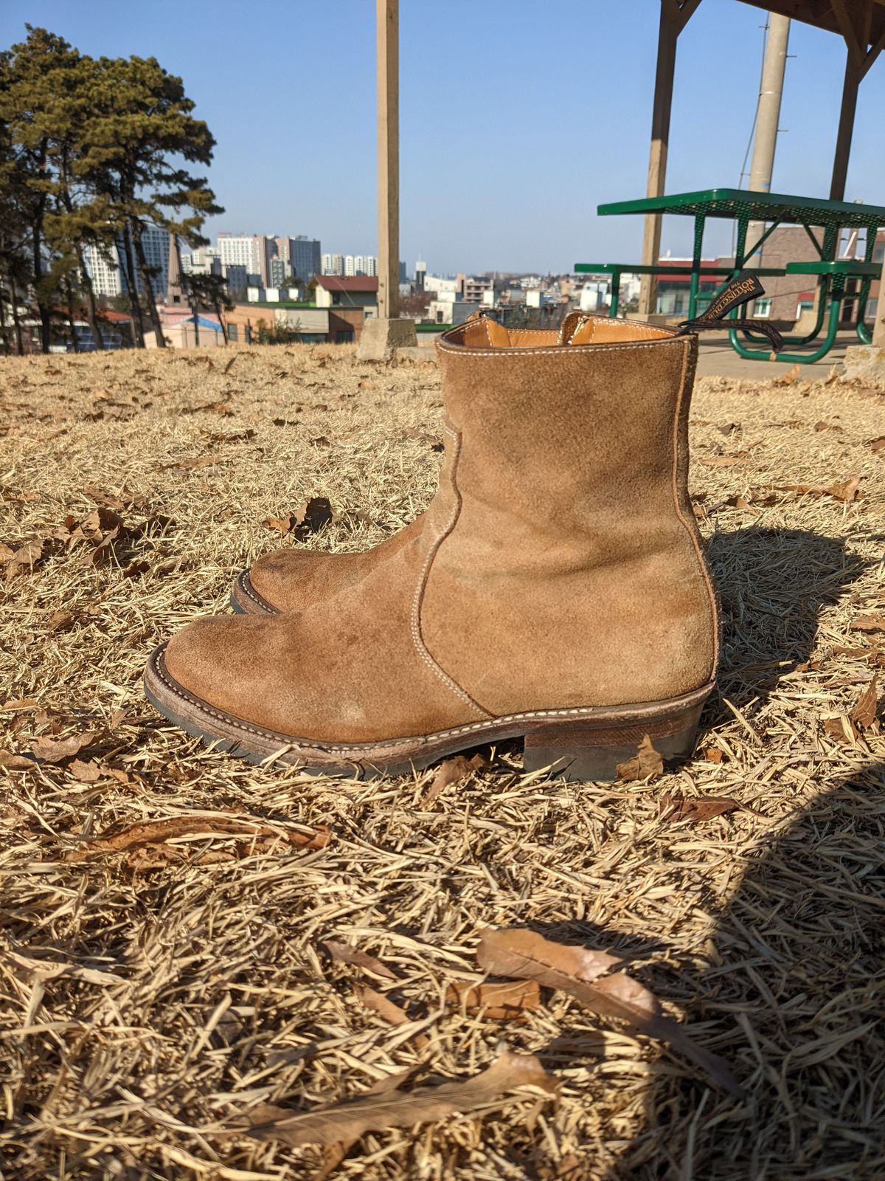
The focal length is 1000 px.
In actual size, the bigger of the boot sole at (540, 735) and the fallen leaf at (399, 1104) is the boot sole.
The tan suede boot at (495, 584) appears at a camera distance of 0.513 metres.
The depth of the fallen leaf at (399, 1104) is 0.354 metres.
